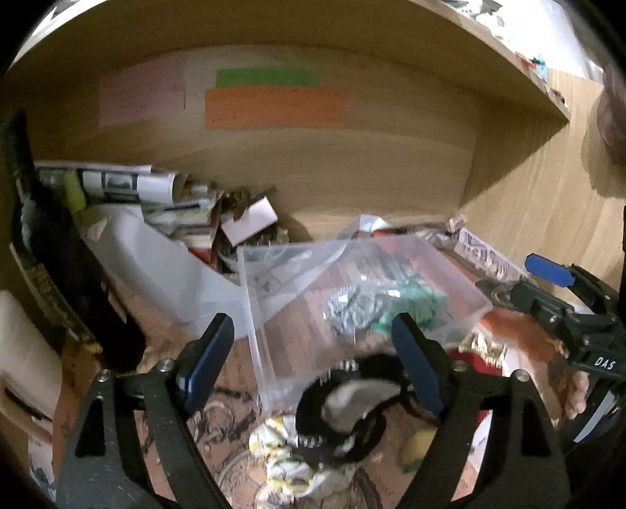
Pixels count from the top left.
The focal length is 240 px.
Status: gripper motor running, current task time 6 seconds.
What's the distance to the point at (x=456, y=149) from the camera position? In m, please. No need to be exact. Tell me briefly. Depth: 0.40 m.
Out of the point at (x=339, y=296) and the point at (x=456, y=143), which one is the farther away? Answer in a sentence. It's the point at (x=456, y=143).
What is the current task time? The current task time is 6 seconds.
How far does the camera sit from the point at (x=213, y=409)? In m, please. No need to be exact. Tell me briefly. Maybe 0.18 m.
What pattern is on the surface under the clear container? It has dark, swirling scroll-like designs on a brownish-pink background.
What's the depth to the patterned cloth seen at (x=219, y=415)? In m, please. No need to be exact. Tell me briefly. Approximately 0.17 m.
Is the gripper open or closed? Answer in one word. Open
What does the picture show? A robot gripper reaches toward a cluttered wooden shelf space with a clear plastic container, a dark bottle, papers, and some fabric items on a patterned surface.
